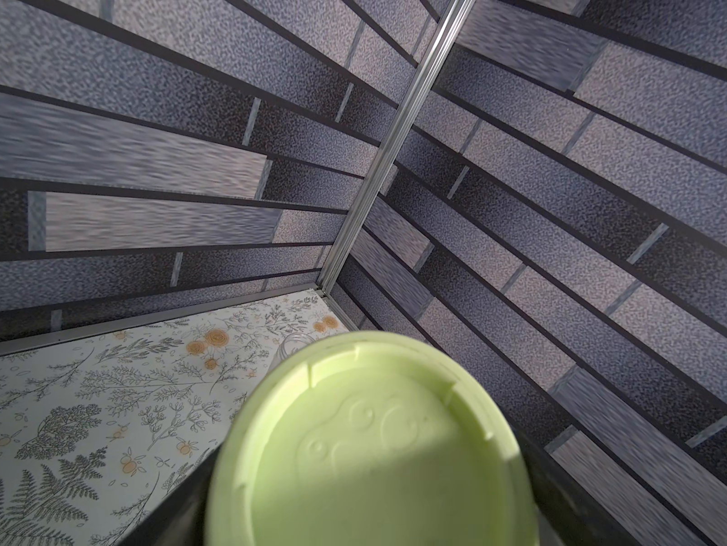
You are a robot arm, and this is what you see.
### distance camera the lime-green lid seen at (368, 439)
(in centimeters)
Its depth is about 8.5 centimeters.

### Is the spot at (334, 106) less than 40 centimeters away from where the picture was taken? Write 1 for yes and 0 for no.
0

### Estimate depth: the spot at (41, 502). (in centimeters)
31.9 centimeters or so.

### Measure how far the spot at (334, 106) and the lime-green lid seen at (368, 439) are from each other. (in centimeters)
Close to 60.0 centimeters.

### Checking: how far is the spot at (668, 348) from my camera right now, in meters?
The depth is 0.476 meters.

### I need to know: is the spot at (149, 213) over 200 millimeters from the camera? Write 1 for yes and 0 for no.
1

